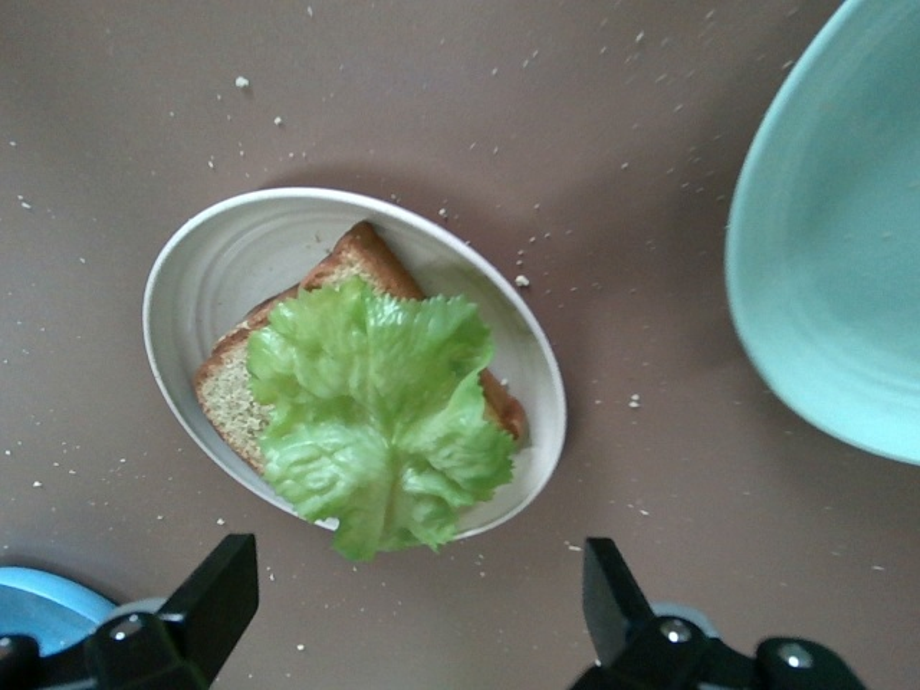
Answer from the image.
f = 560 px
<question>I'd like to know the width of the lettuce leaf. (in centimeters) Return JSON.</question>
<answer>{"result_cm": 9.1}</answer>
<question>Depth estimate for the blue plate located at (822, 245), please. (in centimeters) Return JSON.</question>
<answer>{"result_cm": 18.9}</answer>
<question>Could you figure out which of the toast and the lettuce leaf is farther away? Return JSON.</question>
<answer>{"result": "toast"}</answer>
